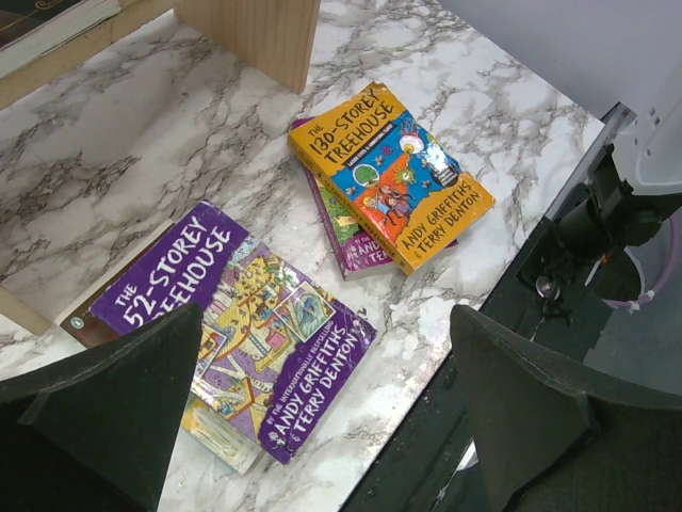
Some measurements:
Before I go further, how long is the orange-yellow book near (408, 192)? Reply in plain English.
The overall length of the orange-yellow book near (408, 192) works out to 19.7 cm.

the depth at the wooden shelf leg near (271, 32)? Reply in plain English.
The depth of the wooden shelf leg near (271, 32) is 48.1 cm.

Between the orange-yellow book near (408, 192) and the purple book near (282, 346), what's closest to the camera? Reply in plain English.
Between the orange-yellow book near (408, 192) and the purple book near (282, 346), the lens is nearest to the purple book.

